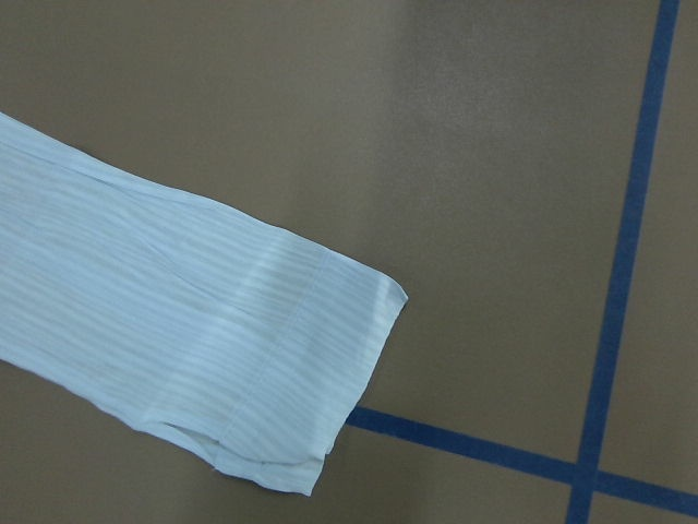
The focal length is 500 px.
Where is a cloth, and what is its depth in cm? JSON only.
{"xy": [226, 335], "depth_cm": 25.9}
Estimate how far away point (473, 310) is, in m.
0.254
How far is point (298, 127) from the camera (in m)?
0.275
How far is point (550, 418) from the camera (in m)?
0.243
